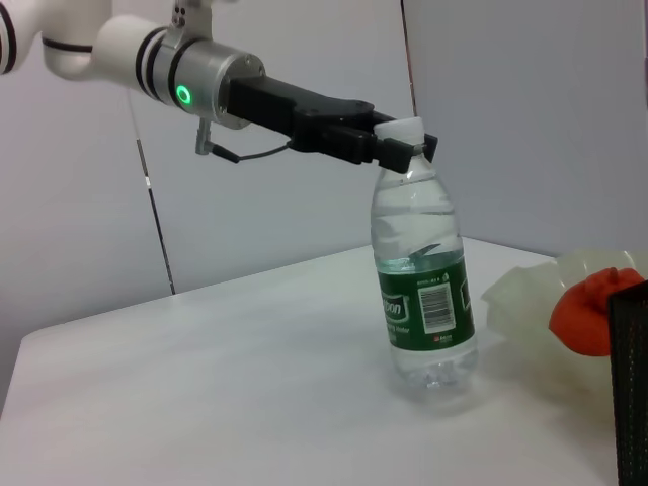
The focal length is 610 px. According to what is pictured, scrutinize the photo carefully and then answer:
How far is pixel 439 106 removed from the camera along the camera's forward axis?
873mm

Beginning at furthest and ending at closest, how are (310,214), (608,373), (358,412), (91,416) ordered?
1. (310,214)
2. (91,416)
3. (358,412)
4. (608,373)

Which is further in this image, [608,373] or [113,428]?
[113,428]

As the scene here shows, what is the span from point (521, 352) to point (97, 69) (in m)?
0.40

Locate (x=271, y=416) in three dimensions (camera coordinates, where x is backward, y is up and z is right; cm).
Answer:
(-45.7, -12.8, -4.4)

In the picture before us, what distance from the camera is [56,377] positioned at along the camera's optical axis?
0.61 meters

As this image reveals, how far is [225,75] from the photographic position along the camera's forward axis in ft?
1.43

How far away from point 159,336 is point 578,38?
539 millimetres

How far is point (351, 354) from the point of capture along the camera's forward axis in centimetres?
54.6

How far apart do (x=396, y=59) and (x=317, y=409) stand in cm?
60.5

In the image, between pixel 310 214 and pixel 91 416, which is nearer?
pixel 91 416

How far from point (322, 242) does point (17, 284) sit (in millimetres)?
412

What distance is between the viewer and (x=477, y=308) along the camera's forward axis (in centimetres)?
61.1

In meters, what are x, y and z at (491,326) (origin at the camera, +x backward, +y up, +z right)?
(-0.456, -0.061, 0.119)

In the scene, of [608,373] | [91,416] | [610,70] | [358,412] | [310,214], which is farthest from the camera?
[310,214]

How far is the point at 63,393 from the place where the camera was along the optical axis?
1.849 ft

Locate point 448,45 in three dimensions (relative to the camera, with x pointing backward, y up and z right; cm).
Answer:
(-82.1, 26.6, 15.6)

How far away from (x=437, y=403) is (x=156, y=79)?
0.31m

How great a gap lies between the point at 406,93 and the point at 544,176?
28.3 centimetres

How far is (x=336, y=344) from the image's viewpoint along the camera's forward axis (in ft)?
1.88

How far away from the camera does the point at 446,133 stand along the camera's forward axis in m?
0.87

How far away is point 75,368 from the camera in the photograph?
625 mm

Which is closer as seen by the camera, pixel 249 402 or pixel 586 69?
pixel 249 402
